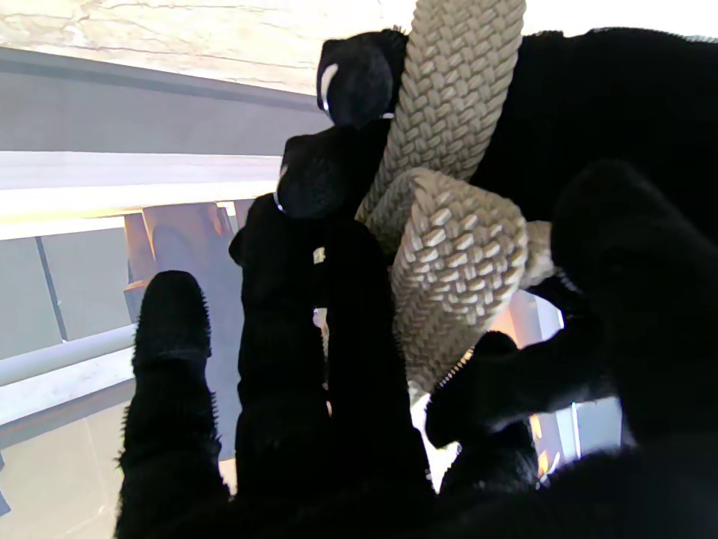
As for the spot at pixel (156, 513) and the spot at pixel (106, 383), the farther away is the spot at pixel (106, 383).
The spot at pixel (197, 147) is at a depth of four hundred twenty-nine millimetres.
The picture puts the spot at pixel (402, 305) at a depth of one hundred four millimetres.
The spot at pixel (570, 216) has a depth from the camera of seventy-eight millimetres.
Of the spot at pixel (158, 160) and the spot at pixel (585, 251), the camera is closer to the spot at pixel (585, 251).
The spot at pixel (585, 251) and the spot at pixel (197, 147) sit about four hundred thirty-two millimetres from each other.
